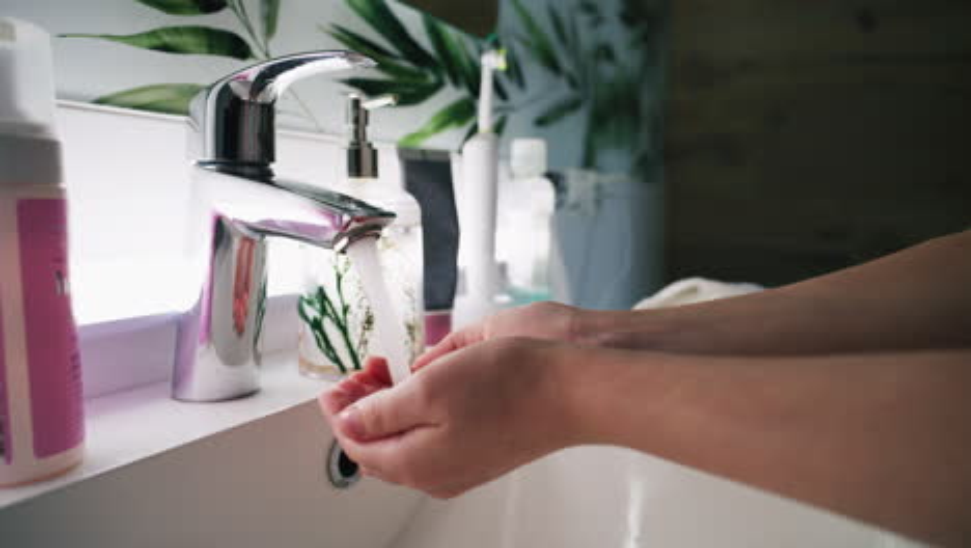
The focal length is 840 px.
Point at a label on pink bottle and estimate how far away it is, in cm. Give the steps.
Location: (50, 326)
Edges: (40, 200), (59, 451)
Size in pixels = √((59 − 40)² + (451 − 200)²) = 252 px
True size ≈ 10.7 cm
Depth = focal length × true size ÷ size in pixels = 840 × 10.7 ÷ 252 = 35.7 cm
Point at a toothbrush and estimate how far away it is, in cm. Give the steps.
Location: (482, 202)
Edges: (476, 320), (490, 50)
Size in pixels = √((490 − 476)² + (320 − 50)²) = 270 px
True size ≈ 21.5 cm
Depth = focal length × true size ÷ size in pixels = 840 × 21.5 ÷ 270 = 66.9 cm
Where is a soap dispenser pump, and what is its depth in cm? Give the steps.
Location: (343, 281)
Edges: (347, 372), (389, 96)
Size in pixels = √((389 − 347)² + (372 − 96)²) = 279 px
True size ≈ 16.6 cm
Depth = focal length × true size ÷ size in pixels = 840 × 16.6 ÷ 279 = 50.0 cm
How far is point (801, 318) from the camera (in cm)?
45.5
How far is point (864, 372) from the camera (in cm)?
31.8
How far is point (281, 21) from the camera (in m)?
0.54
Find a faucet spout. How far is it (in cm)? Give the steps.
Location: (247, 223)
Edges: (210, 397), (289, 57)
Size in pixels = √((289 − 210)² + (397 − 57)²) = 349 px
True size ≈ 17.6 cm
Depth = focal length × true size ÷ size in pixels = 840 × 17.6 ÷ 349 = 42.4 cm
